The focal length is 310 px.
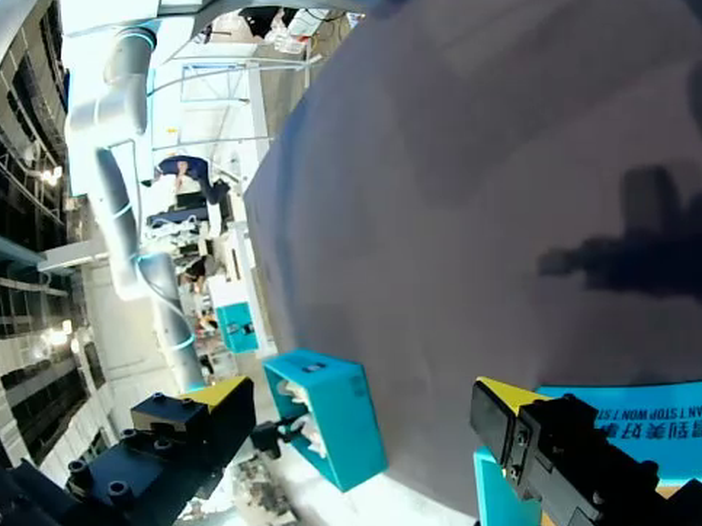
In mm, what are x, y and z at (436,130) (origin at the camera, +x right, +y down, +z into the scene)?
(114, -179, 375)

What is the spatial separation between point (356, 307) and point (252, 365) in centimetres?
529.3

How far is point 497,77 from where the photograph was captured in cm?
27.9

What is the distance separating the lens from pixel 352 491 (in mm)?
3050

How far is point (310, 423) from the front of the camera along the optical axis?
77.1cm

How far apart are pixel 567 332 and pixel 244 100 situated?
3.573m

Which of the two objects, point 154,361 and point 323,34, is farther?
point 154,361

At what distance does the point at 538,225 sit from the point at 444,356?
24.7 centimetres

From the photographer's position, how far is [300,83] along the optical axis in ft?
7.312

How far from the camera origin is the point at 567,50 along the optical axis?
19.8 cm

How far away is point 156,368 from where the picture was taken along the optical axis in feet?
19.489

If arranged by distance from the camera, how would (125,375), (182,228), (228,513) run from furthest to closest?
(228,513) → (125,375) → (182,228)

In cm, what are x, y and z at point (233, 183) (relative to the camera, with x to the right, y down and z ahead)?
(-155.0, -103.8, 374.3)

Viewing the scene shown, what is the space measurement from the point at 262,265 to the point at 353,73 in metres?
0.827

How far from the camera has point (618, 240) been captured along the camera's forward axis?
0.686 ft

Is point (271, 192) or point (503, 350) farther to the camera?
point (271, 192)

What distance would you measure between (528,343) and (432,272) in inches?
6.78

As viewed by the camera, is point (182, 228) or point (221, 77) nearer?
point (221, 77)

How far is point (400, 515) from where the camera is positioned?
2.213 metres

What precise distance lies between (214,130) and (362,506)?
5444mm

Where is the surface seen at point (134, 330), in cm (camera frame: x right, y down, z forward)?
(-508.6, 155.0, 577.0)

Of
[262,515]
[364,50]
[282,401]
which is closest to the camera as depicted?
[364,50]

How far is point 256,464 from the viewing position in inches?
346.92
